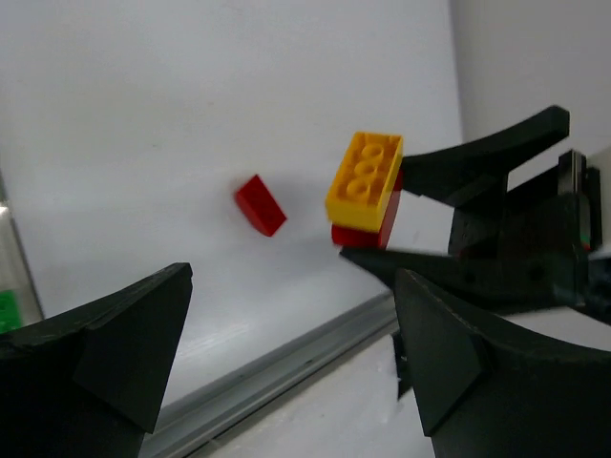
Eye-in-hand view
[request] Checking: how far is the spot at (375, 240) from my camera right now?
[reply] 23.3 centimetres
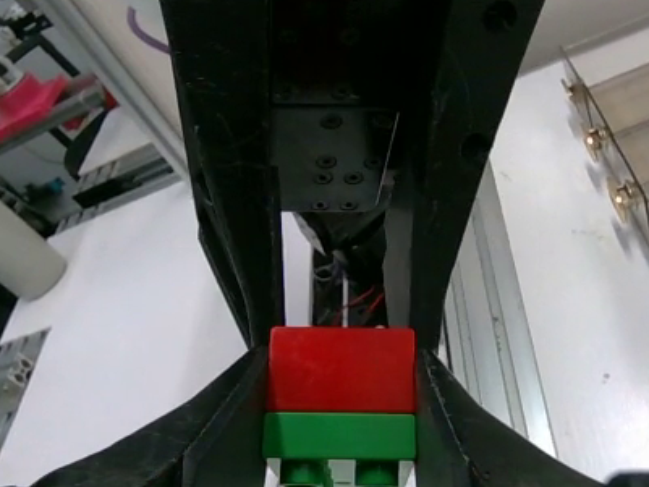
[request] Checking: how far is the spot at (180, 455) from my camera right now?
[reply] 8.4 centimetres
